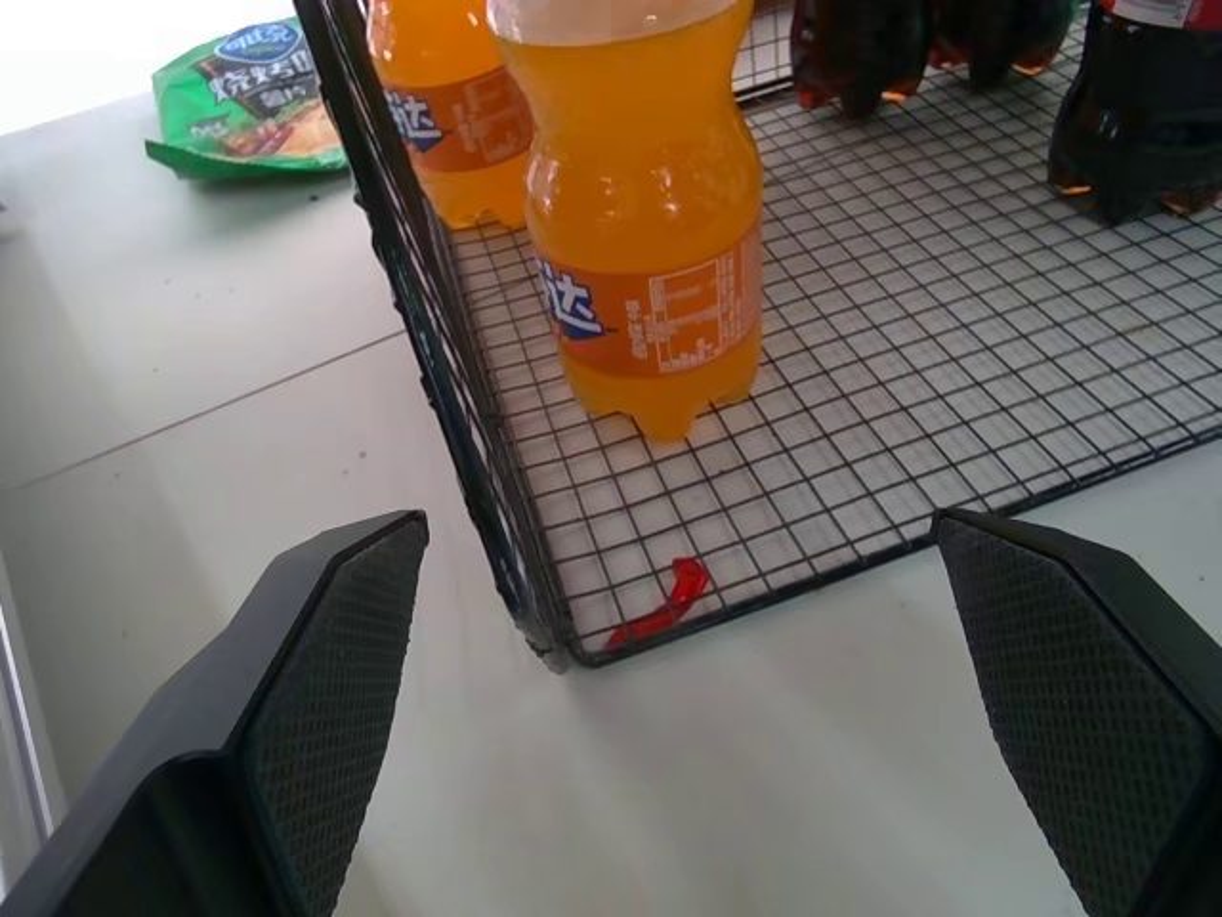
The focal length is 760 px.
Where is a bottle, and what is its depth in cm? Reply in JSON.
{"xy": [642, 176], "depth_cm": 17.3}
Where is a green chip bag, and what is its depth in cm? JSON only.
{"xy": [239, 104], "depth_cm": 40.8}
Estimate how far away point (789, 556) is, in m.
0.203
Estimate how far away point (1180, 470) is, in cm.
20.0
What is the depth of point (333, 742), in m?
0.073
